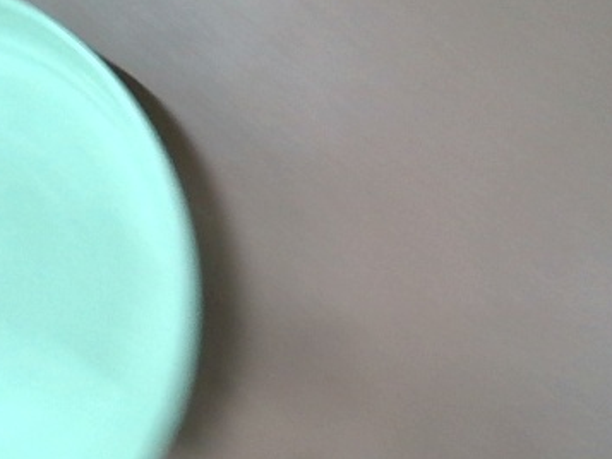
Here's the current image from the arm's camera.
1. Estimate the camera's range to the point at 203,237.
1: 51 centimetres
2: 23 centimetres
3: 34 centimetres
2
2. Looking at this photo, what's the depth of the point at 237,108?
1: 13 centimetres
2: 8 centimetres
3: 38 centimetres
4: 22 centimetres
4
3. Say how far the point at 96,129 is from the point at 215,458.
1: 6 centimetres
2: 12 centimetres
2
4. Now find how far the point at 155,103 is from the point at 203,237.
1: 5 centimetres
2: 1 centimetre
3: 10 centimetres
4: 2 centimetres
1
